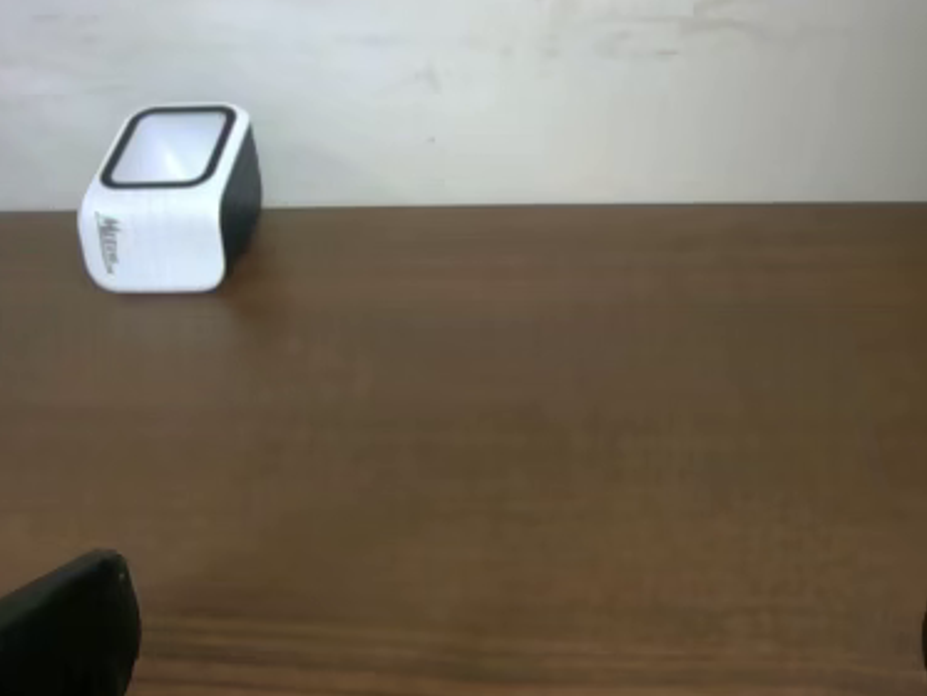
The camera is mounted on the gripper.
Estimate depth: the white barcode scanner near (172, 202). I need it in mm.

It's about 492mm away.

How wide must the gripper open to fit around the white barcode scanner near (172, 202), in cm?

Just about 11.2cm.

